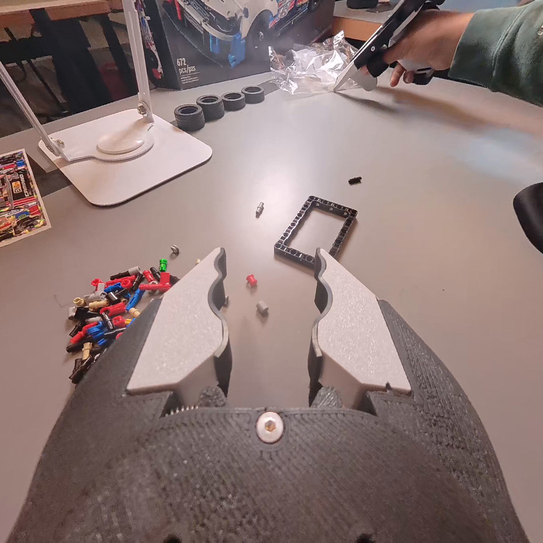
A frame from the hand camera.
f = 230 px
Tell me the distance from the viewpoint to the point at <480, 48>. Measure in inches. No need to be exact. 12
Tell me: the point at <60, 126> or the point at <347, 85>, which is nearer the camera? point at <60, 126>
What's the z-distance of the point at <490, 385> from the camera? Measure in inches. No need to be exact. 6
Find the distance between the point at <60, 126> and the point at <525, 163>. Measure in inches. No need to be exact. 27
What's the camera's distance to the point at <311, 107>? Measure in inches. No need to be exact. 16
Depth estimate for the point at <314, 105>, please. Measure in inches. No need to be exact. 16
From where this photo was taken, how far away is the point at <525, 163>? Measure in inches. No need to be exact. 12
